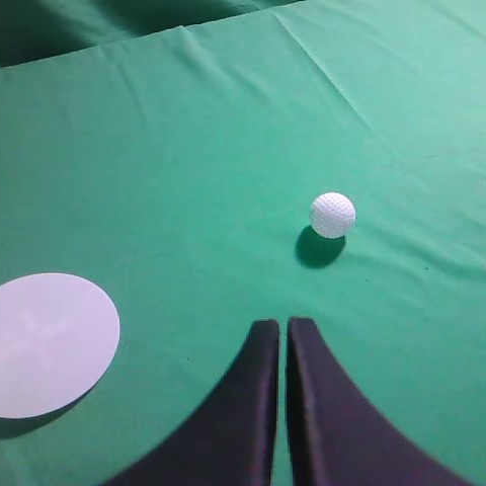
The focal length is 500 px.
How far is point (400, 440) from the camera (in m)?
0.071
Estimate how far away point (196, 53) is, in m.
0.648
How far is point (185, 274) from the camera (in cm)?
42.3
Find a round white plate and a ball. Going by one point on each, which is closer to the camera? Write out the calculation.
Round white plate: at (36, 341), depth ≈ 37.6 cm
Ball: at (331, 210), depth ≈ 41.6 cm
Compare the depths: 37.6 < 41.6
Closer: round white plate
